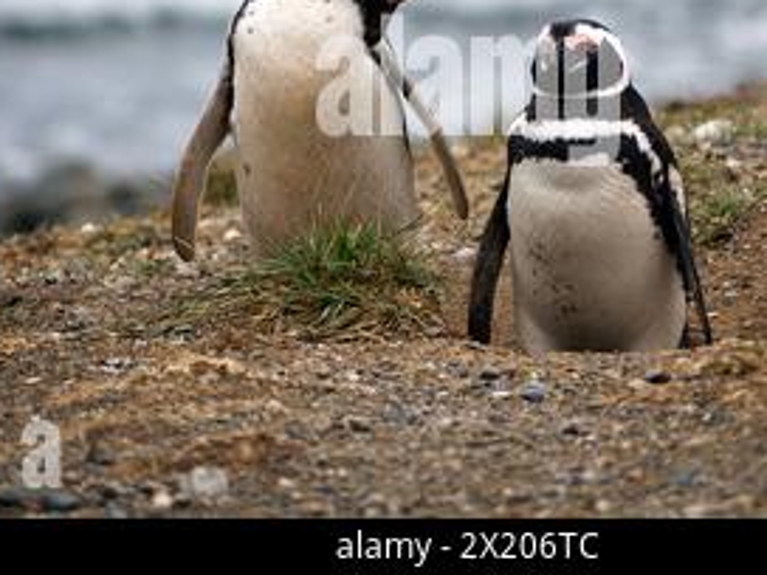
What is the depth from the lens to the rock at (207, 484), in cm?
832.0
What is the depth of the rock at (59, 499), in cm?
818.0
